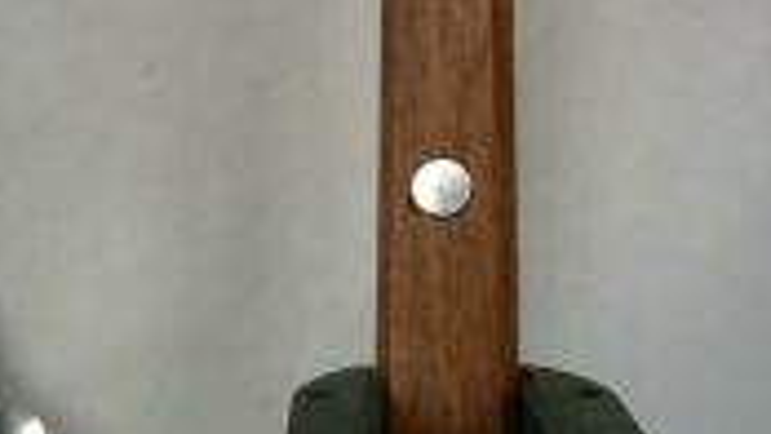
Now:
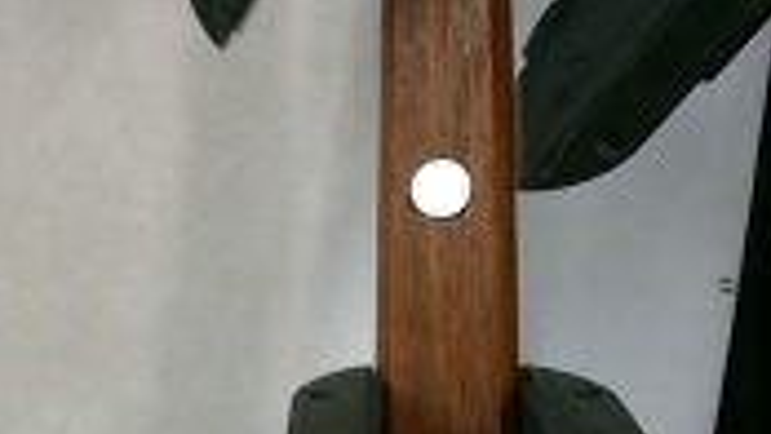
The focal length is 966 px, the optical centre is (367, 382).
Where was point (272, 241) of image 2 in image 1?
[649, 8]
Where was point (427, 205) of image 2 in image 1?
moved
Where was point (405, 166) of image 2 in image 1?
moved
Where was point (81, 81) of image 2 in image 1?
out of view
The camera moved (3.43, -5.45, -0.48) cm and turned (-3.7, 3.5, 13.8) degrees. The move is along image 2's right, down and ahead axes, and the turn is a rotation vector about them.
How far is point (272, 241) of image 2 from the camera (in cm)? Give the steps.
In image 1: (649, 8)
Lens distortion: small
Corrected for the turn = (649, 8) rotated by (3.7, -3.5, -13.8) degrees = (488, -111)
Shift in y = -111 - 241 = -352 px
Pixels from centre = -111 - 382 = -493 px
Depth = (focal length × move down - pixels from centre × move ahead) / shift = (966 × (-5.45) - (-493) × (-0.48)) / (-352) = (-5264.7 - 236.64) / (-352) = -5501.34 / (-352) = 15.6 cm
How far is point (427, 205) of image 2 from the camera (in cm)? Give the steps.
In image 1: it moved, so can't triangulate
Estimated depth ≈ 8.6 cm
